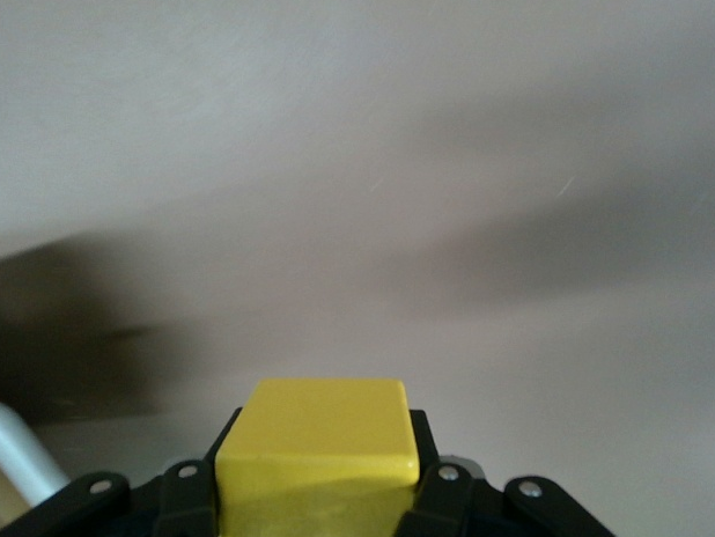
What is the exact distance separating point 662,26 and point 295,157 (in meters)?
0.243

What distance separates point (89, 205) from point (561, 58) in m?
0.359

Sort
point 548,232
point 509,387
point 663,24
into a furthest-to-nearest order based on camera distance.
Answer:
point 509,387, point 548,232, point 663,24

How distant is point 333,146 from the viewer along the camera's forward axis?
316 millimetres

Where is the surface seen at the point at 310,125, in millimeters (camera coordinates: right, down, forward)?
(-32, -99, 312)

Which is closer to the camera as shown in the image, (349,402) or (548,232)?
(349,402)

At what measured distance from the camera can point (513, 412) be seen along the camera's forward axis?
1.293ft

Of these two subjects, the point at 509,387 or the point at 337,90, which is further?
the point at 509,387

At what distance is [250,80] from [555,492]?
0.295 meters

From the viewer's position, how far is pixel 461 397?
15.47 inches

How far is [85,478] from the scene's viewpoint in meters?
0.110

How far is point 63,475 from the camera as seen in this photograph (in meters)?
0.293

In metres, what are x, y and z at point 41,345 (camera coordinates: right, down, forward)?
(-0.297, 0.072, 0.419)

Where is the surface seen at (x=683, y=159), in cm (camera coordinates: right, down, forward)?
(21.7, -7.3, 29.3)

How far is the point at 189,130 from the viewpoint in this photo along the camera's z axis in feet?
1.058

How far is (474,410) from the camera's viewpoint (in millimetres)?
397

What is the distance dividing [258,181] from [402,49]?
13.5 cm

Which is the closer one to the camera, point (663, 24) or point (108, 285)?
point (663, 24)

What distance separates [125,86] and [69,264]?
0.162 meters

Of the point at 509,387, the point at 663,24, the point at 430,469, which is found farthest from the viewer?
the point at 509,387

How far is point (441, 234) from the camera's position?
1.094 feet

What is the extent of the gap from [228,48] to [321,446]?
0.276 meters

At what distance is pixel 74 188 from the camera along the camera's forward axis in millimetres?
351
